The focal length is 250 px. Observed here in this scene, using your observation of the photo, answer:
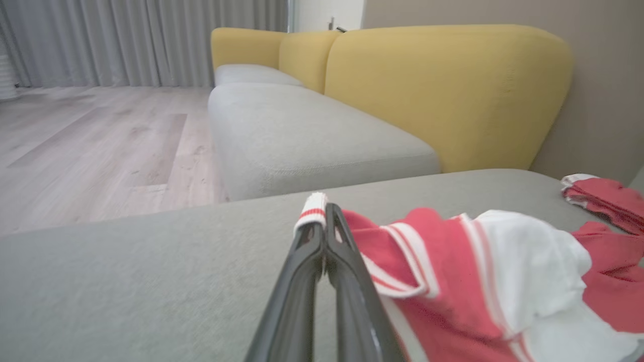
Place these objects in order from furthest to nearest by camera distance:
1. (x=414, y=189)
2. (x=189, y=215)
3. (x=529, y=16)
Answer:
(x=529, y=16) > (x=414, y=189) > (x=189, y=215)

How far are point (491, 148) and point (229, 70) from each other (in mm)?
1927

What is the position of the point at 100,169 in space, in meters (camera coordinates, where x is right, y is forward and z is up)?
(-1.016, 1.089, 0.104)

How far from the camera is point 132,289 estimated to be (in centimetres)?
19.1

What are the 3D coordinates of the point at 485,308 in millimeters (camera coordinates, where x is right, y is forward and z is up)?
(98, 143, -70)

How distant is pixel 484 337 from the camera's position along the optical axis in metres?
0.138

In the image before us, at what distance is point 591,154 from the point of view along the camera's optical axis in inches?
25.65

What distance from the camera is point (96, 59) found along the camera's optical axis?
8.343ft

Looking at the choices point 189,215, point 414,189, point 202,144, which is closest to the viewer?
point 189,215

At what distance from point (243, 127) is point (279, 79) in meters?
1.186

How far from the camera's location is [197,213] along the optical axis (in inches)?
11.75

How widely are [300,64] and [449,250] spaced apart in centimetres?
199.0

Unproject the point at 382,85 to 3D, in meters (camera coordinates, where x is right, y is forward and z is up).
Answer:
(0.246, 0.999, 0.436)

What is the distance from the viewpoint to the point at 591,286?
0.200m

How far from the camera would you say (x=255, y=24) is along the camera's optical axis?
2.952 metres

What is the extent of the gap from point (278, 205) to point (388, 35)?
980 mm

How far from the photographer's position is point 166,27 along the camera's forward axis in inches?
104.49

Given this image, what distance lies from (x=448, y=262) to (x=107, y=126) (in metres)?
2.107

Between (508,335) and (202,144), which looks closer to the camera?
(508,335)

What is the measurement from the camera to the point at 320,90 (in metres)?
1.582

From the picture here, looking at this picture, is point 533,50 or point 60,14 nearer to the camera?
point 533,50

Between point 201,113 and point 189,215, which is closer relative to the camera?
point 189,215

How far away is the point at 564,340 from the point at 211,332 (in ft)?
0.797
